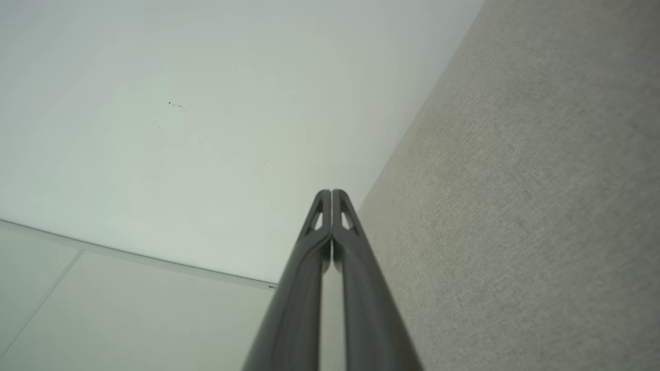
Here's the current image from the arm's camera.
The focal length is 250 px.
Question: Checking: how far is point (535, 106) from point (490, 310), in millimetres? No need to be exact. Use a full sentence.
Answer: The distance of point (535, 106) from point (490, 310) is about 160 millimetres.

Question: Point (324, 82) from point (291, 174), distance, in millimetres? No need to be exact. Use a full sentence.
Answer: From point (324, 82) to point (291, 174) it is 286 millimetres.

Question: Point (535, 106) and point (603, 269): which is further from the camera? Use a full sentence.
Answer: Of the pair point (535, 106) and point (603, 269), the one farther out is point (535, 106).

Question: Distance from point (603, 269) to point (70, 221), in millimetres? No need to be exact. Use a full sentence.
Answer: The estimated distance from point (603, 269) to point (70, 221) is 1308 millimetres.

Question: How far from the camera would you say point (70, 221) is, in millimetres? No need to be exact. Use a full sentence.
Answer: Looking through the camera, point (70, 221) is about 864 millimetres away.

